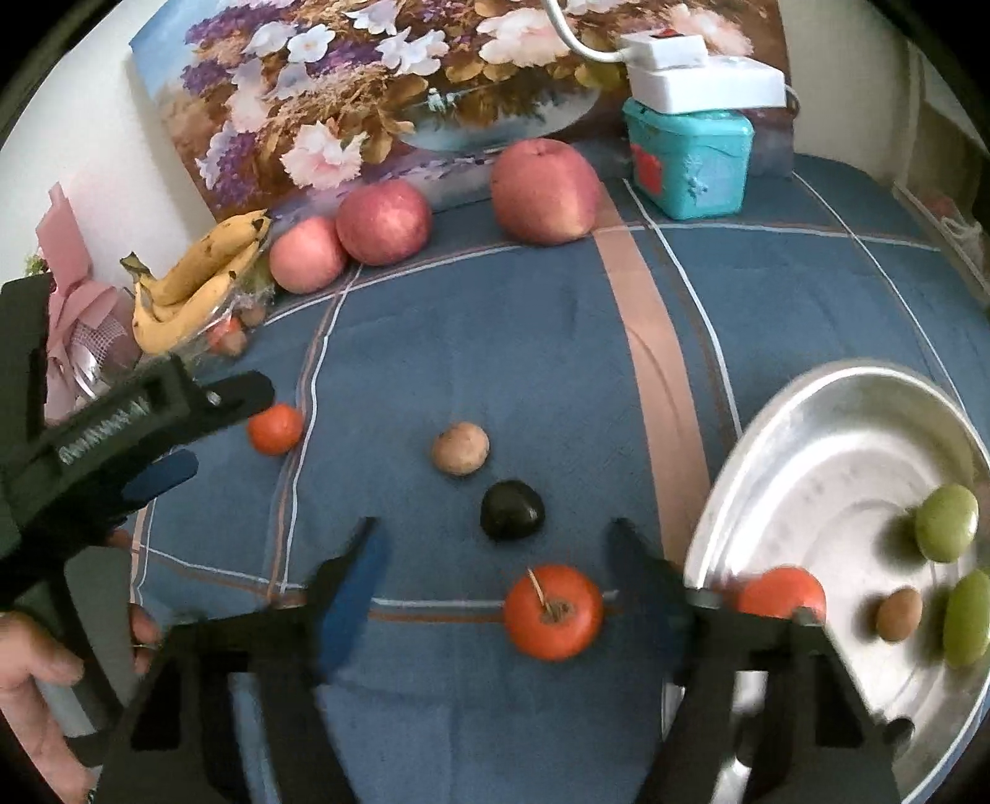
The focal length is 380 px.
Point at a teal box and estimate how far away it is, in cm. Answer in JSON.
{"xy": [692, 160], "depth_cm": 17.5}
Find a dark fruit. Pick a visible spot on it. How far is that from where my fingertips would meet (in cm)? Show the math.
Where the fingertips would meet: at (496, 528), depth ≈ 12.9 cm
Dark fruit: at (513, 512), depth ≈ 14.5 cm
Forward = object depth - fingertip depth = 14.5 - 12.9 = 1.6 cm
Right of the fingertips ≈ 0.7 cm
Down from the fingertips ≈ -0.2 cm
Distance = √(forward² + right² + down²) = √(1.6² + 0.7² + (-0.2)²) = 1.8 cm
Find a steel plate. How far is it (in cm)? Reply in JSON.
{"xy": [812, 514], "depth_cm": 11.9}
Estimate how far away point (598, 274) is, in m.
0.21
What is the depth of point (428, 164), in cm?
26.2
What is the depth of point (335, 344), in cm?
24.1
